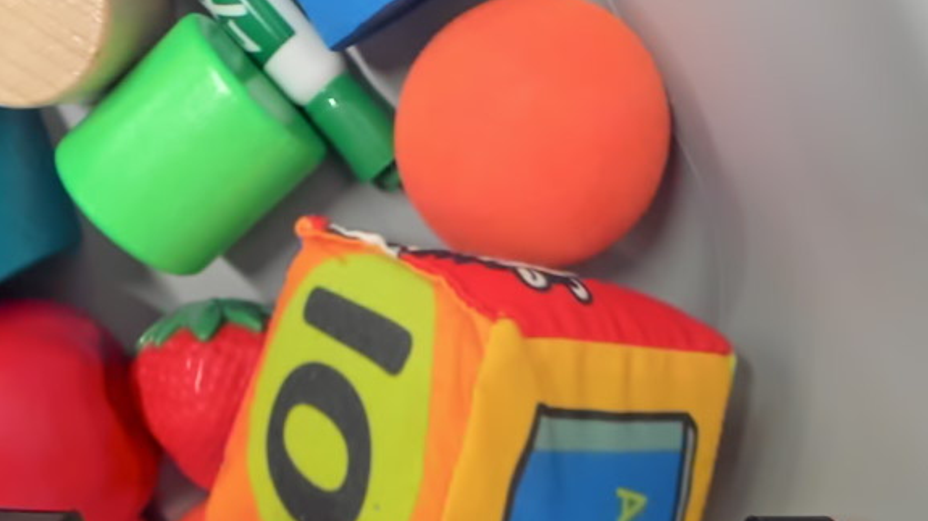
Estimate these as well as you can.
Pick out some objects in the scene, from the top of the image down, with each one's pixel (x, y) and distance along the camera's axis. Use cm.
1. green cylinder block: [196, 144], 17.8 cm
2. red plastic strawberry: [194, 366], 19.1 cm

